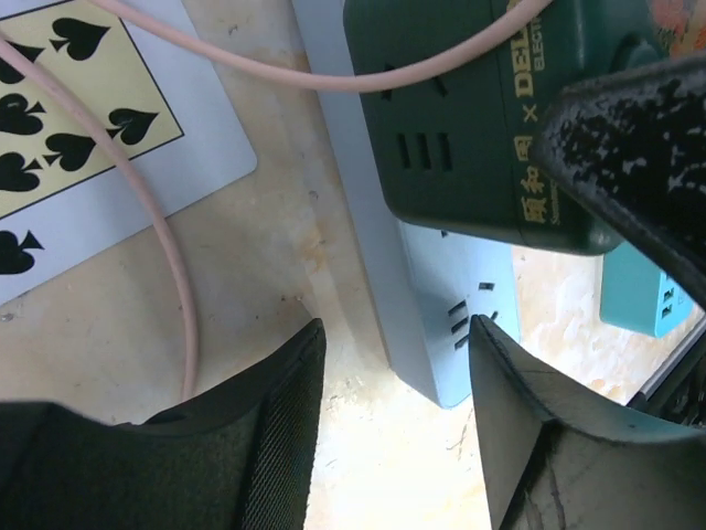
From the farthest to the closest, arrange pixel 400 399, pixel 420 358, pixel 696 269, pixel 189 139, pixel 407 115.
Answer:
pixel 400 399 → pixel 420 358 → pixel 189 139 → pixel 407 115 → pixel 696 269

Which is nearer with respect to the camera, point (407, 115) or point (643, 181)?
point (643, 181)

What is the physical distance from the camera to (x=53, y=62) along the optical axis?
0.104 metres

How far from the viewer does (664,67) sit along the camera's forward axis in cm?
5.4

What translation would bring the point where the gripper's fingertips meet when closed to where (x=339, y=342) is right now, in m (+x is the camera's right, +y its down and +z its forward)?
(-0.019, 0.007, 0.012)

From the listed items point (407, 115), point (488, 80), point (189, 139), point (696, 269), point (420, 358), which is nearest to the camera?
point (696, 269)

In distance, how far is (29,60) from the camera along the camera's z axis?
0.100m

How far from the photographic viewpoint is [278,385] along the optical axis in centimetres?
9.2

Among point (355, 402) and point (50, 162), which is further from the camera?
point (355, 402)

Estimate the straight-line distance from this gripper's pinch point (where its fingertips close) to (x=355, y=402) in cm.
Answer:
3.9

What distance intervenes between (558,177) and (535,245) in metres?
0.020

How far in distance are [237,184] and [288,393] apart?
0.203 ft

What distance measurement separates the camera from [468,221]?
98 mm

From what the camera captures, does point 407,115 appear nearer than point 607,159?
No

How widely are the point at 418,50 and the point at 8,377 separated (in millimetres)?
113

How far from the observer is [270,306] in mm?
144

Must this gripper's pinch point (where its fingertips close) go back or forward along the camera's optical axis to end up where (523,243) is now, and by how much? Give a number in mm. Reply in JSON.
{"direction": "back", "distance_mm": 58}

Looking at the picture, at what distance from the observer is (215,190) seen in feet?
0.419

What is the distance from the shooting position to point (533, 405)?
0.253 ft

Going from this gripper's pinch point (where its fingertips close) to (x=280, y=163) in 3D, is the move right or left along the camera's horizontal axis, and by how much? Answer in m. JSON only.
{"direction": "left", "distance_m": 0.035}

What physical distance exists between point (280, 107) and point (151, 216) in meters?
0.044

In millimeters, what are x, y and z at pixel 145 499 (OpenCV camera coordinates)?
(-20, 23, 49)

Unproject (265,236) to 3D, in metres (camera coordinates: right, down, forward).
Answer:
(-0.024, -0.008, 0.138)

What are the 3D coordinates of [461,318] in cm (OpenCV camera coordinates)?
(3.5, 1.7, 15.3)

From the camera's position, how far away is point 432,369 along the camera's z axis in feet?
0.499

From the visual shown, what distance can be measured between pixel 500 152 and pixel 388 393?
11.8cm
